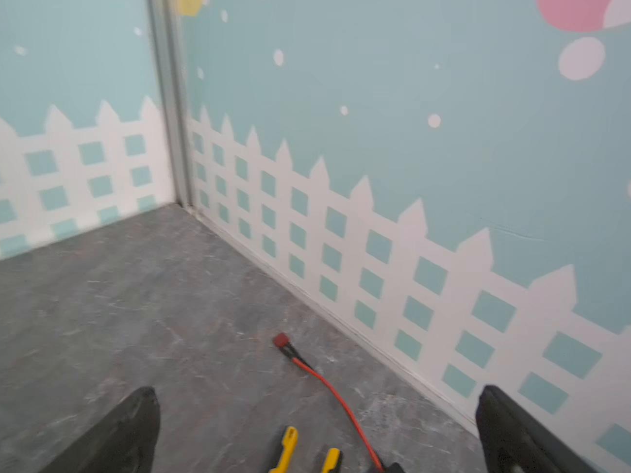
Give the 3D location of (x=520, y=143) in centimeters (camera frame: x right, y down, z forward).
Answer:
(15.5, -6.6, 24.3)

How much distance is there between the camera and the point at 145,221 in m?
0.520

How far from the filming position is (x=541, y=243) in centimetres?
25.9

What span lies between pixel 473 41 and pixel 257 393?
33.0 centimetres

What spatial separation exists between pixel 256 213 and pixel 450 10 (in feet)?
1.115

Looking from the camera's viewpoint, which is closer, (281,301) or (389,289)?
(389,289)

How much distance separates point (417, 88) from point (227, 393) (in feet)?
1.008

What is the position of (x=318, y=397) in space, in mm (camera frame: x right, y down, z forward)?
(3, 142, 311)

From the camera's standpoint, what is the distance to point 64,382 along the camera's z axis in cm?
30.2

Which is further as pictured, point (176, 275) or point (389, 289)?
point (176, 275)

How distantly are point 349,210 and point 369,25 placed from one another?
6.75 inches

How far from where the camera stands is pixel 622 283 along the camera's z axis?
235 millimetres

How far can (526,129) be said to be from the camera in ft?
0.775

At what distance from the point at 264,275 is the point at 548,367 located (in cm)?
32.3

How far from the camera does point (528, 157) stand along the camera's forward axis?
0.796 feet

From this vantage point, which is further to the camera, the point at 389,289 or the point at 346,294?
the point at 346,294

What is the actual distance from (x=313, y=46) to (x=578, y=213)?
0.271 metres

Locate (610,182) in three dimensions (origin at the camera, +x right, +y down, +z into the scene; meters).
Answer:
(0.200, -0.034, 0.217)

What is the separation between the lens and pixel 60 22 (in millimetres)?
413

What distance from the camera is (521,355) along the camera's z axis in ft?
1.004

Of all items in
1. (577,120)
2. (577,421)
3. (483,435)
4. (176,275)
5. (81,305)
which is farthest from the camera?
(176,275)

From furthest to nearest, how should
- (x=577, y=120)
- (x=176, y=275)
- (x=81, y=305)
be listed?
(x=176, y=275)
(x=81, y=305)
(x=577, y=120)

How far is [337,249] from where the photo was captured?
0.410 meters
